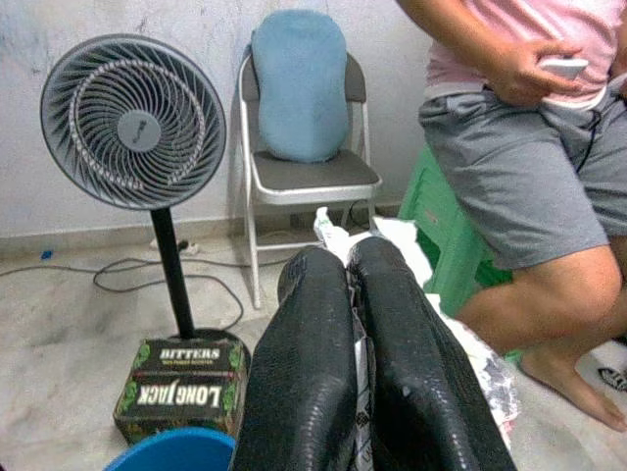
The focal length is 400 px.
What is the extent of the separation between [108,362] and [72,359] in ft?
0.306

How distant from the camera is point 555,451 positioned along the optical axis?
0.871 metres

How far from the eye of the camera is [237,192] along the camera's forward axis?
1469mm

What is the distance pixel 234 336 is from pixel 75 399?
1.281 ft

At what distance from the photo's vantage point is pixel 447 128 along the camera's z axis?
0.743 meters

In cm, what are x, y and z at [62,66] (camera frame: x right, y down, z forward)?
(-34.2, -22.5, 54.0)

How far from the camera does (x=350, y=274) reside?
88 mm

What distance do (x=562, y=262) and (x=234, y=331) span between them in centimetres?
83.3

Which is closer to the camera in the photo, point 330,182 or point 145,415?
point 145,415

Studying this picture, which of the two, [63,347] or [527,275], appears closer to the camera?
[527,275]

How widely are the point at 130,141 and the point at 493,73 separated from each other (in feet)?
1.895

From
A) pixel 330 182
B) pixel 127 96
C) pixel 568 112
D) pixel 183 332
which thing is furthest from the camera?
pixel 330 182

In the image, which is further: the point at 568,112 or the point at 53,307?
the point at 53,307

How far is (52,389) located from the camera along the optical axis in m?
0.952

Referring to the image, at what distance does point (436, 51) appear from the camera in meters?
0.786

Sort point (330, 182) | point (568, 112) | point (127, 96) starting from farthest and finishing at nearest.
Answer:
1. point (330, 182)
2. point (568, 112)
3. point (127, 96)

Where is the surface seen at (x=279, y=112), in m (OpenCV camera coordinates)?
(-0.101, -0.358, 1.191)

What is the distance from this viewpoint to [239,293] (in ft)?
4.091

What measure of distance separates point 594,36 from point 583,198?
0.994 ft

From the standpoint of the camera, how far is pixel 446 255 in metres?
0.891

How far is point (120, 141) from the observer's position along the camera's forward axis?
59.3cm

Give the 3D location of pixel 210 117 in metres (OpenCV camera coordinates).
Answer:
(-0.162, -0.179, 0.622)

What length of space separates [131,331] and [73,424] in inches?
10.62
